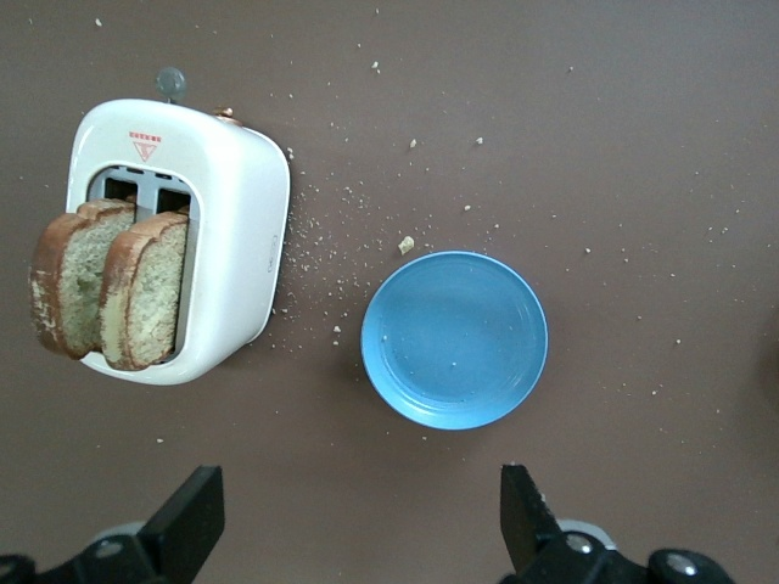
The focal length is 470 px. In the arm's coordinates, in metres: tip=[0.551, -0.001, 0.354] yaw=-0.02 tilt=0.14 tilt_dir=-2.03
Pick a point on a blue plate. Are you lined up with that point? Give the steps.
Blue plate: at (455, 340)
Going straight down, the gripper lands at: (403, 285)
Error right in the image ~ 0.057 m
Error up in the image ~ -0.064 m
Image right, in the arm's axes = (cos(yaw), sin(yaw)) = (cos(-0.02), sin(-0.02)) = (1.000, -0.020)
Image up, in the arm's axes = (-sin(yaw), cos(yaw)) = (0.020, 1.000)
Move = error right * image right + error up * image up = 0.057 * (1.000, -0.020) + (-0.064) * (0.020, 1.000) = (0.056, -0.065) m
New position = tip + move = (0.551, -0.001) + (0.056, -0.065) = (0.607, -0.066) m
Length of the move = sqrt(0.056**2 + (-0.065)**2) = 0.086 m
Lined up (within 0.02 m)? 0.086 >= 0.02, so no
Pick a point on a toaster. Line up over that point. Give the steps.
Toaster: at (172, 155)
Going straight down, the gripper lands at: (403, 285)
Error right in the image ~ -0.162 m
Error up in the image ~ 0.126 m
Image right, in the arm's axes = (cos(yaw), sin(yaw)) = (cos(-0.02), sin(-0.02)) = (1.000, -0.020)
Image up, in the arm's axes = (-sin(yaw), cos(yaw)) = (0.020, 1.000)
Move = error right * image right + error up * image up = -0.162 * (1.000, -0.020) + 0.126 * (0.020, 1.000) = (-0.159, 0.129) m
New position = tip + move = (0.551, -0.001) + (-0.159, 0.129) = (0.392, 0.128) m
Length of the move = sqrt((-0.159)**2 + 0.129**2) = 0.205 m
Lined up before moving (within 0.02 m)? 0.205 >= 0.02, so no
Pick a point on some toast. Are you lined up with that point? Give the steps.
Toast: at (66, 270)
Going straight down, the gripper lands at: (403, 285)
Error right in the image ~ -0.207 m
Error up in the image ~ 0.051 m
Image right, in the arm's axes = (cos(yaw), sin(yaw)) = (cos(-0.02), sin(-0.02)) = (1.000, -0.020)
Image up, in the arm's axes = (-sin(yaw), cos(yaw)) = (0.020, 1.000)
Move = error right * image right + error up * image up = -0.207 * (1.000, -0.020) + 0.051 * (0.020, 1.000) = (-0.206, 0.055) m
New position = tip + move = (0.551, -0.001) + (-0.206, 0.055) = (0.345, 0.054) m
Length of the move = sqrt((-0.206)**2 + 0.055**2) = 0.213 m
Lined up (within 0.02 m)? 0.213 >= 0.02, so no
